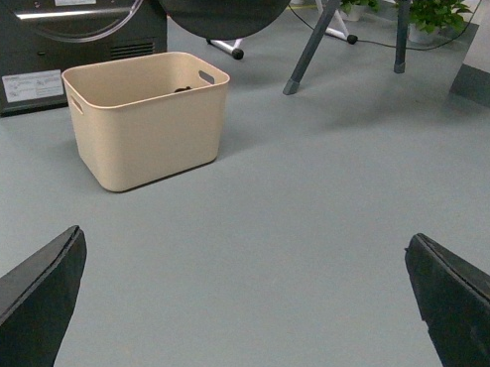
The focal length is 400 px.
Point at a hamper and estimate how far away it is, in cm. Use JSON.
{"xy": [149, 117], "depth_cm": 90.5}
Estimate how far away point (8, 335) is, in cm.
6.8
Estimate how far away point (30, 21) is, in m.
1.134
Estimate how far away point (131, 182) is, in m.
0.971
